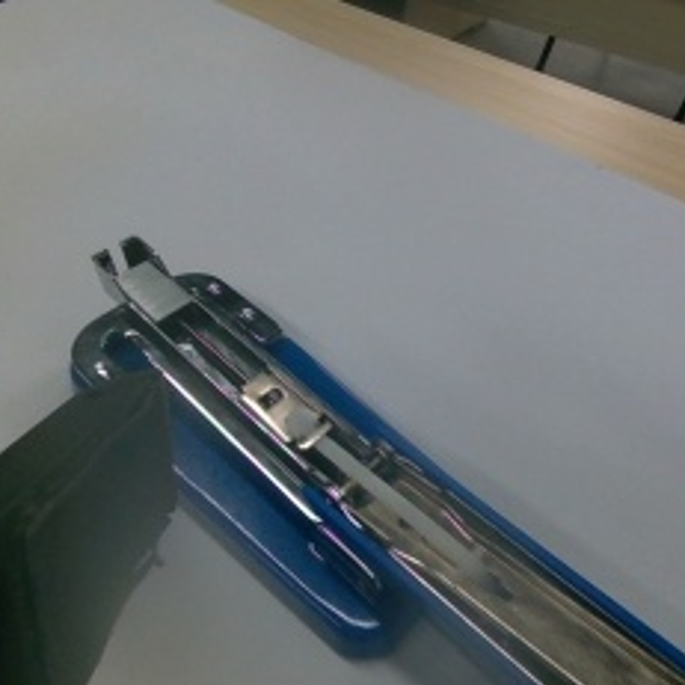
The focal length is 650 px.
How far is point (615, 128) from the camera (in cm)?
34.9
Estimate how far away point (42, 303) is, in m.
0.229
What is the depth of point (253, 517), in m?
0.162
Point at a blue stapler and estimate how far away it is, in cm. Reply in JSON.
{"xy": [363, 535], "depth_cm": 13.7}
